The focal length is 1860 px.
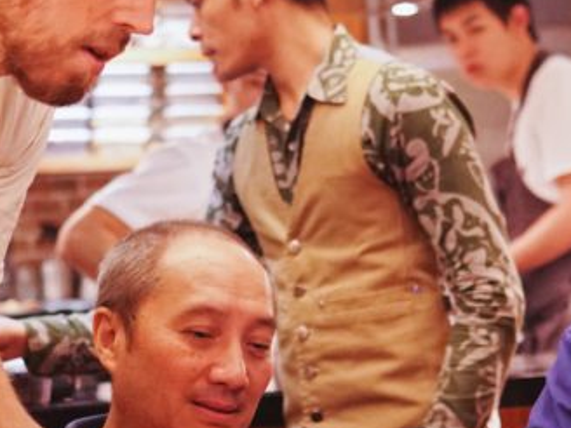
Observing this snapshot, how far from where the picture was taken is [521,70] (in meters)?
5.13

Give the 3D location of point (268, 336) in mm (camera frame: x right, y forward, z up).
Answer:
(-20, 2196, -145)

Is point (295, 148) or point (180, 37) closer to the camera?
point (295, 148)

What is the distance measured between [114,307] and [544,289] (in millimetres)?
2798

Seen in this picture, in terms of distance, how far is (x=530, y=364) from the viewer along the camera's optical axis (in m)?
3.96

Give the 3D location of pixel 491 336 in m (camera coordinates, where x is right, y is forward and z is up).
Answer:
(0.30, 2.74, -0.18)

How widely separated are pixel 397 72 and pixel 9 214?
0.89m

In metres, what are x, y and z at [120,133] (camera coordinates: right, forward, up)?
(-0.63, 7.17, 0.31)

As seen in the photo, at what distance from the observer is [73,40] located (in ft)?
5.95

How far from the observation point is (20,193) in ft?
7.10

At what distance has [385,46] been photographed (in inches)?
286

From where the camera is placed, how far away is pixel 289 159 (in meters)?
2.94

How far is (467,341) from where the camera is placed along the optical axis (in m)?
2.74

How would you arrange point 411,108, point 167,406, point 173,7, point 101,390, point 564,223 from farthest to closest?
1. point 173,7
2. point 564,223
3. point 101,390
4. point 411,108
5. point 167,406

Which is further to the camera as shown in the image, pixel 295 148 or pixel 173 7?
pixel 173 7

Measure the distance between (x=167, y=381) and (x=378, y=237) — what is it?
2.71ft

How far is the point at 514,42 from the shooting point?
5125 millimetres

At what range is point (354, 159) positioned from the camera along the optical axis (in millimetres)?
2843

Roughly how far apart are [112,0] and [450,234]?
42.4 inches

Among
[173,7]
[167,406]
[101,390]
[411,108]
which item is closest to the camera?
[167,406]

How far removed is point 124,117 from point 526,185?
2419mm

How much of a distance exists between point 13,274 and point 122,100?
83 cm

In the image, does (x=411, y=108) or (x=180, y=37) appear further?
(x=180, y=37)
